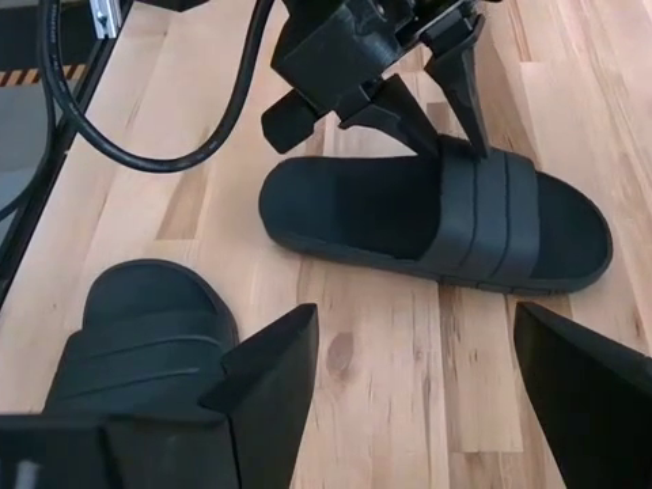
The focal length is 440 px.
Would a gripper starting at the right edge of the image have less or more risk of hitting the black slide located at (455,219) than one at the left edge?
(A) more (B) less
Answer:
(A) more
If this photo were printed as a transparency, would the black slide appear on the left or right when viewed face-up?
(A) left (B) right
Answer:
(B) right
